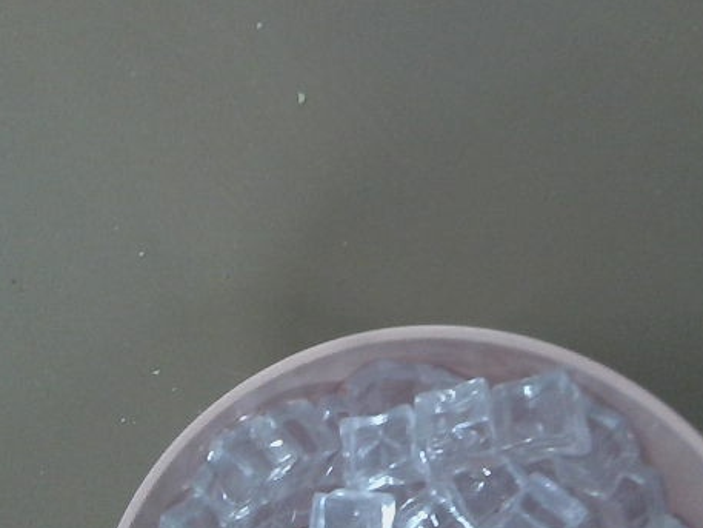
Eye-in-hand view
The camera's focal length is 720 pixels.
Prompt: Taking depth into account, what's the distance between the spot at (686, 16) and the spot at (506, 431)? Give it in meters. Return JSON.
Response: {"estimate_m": 0.177}

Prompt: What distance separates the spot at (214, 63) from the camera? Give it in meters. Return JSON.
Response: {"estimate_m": 0.301}

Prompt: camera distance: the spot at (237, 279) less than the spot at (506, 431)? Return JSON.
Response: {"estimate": false}

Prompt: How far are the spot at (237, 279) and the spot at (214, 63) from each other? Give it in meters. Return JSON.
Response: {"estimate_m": 0.090}

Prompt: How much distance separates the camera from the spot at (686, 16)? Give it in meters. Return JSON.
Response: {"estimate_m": 0.273}

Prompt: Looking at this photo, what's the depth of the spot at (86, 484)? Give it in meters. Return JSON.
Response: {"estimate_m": 0.310}

